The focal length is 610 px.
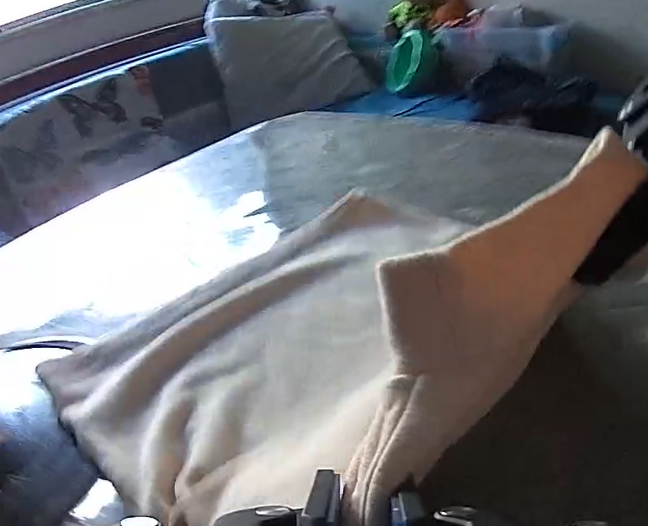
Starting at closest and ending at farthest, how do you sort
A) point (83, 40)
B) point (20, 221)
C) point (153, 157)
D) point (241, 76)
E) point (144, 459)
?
point (144, 459) < point (20, 221) < point (153, 157) < point (241, 76) < point (83, 40)

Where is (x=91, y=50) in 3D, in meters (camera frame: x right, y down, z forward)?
(-1.010, -0.942, 2.405)

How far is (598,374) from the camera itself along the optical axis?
272 mm

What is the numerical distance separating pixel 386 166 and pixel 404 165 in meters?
0.018

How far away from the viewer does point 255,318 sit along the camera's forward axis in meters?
0.323

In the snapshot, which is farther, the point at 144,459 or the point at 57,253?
the point at 57,253

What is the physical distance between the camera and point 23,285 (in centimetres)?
51.4

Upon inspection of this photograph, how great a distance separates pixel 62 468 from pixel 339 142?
50.6cm

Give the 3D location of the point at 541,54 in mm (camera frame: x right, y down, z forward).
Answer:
(703, -709, 1848)

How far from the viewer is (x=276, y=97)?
231.9cm

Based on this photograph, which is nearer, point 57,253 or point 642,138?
point 642,138

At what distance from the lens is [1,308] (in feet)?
1.575

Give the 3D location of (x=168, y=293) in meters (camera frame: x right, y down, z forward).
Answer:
(-0.113, 0.021, 0.434)

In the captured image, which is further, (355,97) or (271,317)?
(355,97)

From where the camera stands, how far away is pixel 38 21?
2.424 metres

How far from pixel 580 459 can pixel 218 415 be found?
15.7cm

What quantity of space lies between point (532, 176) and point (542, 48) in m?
1.562

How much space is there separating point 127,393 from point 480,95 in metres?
1.601

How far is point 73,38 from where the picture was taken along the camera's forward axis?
253.6 centimetres

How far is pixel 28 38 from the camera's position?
2.394m

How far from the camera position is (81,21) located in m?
2.552

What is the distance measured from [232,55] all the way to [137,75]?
1.317ft

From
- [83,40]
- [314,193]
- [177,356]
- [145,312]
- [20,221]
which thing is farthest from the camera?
[83,40]
